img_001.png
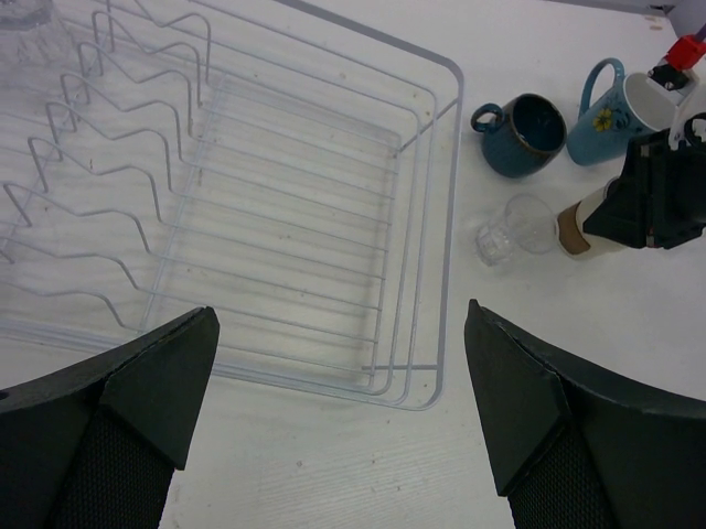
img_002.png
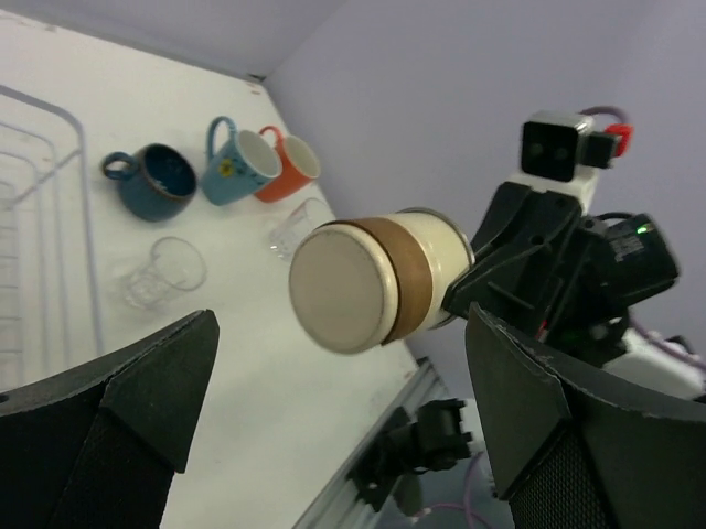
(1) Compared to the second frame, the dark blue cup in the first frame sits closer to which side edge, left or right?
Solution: Right
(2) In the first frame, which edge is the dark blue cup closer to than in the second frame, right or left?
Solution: Right
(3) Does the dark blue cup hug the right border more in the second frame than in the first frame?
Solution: No
